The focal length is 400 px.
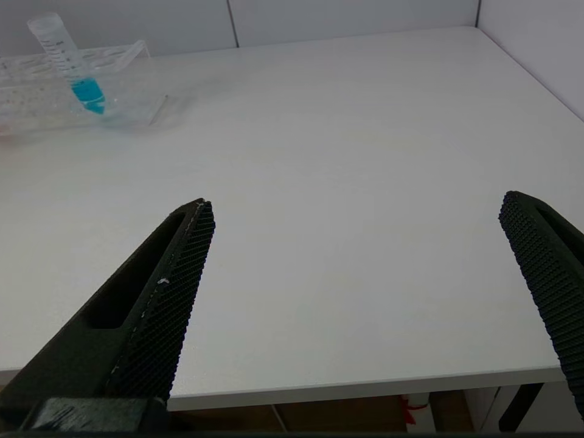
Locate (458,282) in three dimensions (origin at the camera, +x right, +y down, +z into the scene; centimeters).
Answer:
(12.4, 4.7, 28.3)

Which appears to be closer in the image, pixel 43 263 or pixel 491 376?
pixel 491 376

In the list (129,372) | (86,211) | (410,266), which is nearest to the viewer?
(129,372)

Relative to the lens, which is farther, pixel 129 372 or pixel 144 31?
pixel 144 31

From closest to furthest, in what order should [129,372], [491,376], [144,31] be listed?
1. [129,372]
2. [491,376]
3. [144,31]

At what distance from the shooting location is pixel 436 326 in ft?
0.85

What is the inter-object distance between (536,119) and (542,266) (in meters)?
0.42

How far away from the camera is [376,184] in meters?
0.38

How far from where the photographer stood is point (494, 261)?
293 millimetres

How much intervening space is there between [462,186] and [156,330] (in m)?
0.34

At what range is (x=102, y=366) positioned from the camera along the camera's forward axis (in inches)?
2.75

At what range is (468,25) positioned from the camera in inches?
26.93

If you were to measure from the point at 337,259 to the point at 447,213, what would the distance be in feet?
0.35

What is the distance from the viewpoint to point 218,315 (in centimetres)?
29.2

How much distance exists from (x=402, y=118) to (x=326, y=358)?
319 mm

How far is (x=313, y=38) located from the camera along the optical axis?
0.72 metres

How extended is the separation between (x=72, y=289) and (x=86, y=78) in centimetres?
28.7

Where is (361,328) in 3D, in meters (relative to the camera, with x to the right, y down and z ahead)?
(0.048, 0.075, 0.268)

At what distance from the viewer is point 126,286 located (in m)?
0.09

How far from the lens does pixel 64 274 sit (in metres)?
0.34

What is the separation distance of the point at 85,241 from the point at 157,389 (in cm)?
32.3

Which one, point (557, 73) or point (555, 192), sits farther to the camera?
point (557, 73)

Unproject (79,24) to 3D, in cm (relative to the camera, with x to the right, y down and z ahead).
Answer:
(-35.8, -33.1, 70.7)
